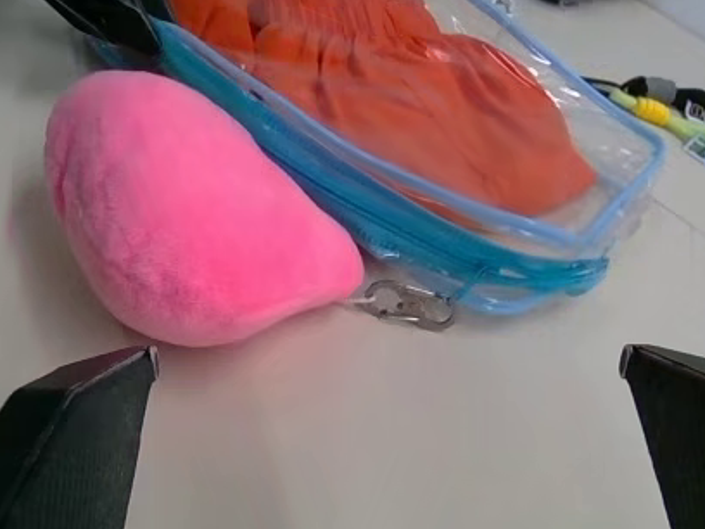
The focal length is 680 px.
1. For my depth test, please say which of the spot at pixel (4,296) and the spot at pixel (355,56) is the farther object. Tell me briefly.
The spot at pixel (355,56) is further.
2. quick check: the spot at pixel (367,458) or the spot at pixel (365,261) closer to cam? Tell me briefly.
The spot at pixel (367,458) is nearer the lens.
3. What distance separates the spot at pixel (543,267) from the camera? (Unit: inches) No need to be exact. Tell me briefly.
It's roughly 10in from the lens.
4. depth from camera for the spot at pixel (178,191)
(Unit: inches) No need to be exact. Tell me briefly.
7in or so.
